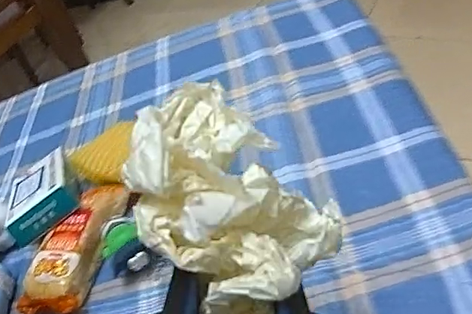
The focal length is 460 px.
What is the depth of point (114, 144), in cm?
31.8
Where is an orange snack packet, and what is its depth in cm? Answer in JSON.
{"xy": [70, 252], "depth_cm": 25.7}
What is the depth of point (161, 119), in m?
0.121
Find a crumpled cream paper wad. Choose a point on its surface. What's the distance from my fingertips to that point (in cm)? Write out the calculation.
Where the fingertips would meet: pixel (236, 291), depth ~ 12.9 cm
Crumpled cream paper wad: pixel (224, 199), depth ~ 11.1 cm
Forward = object depth - fingertip depth = 11.1 - 12.9 = -1.8 cm
Right of the fingertips ~ -0.3 cm
Down from the fingertips ~ -2.8 cm
Straight-line distance = sqrt(forward**2 + right**2 + down**2) = sqrt((-1.8)**2 + (-0.3)**2 + (-2.8)**2) = 3.3 cm
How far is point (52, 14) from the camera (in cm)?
164.3
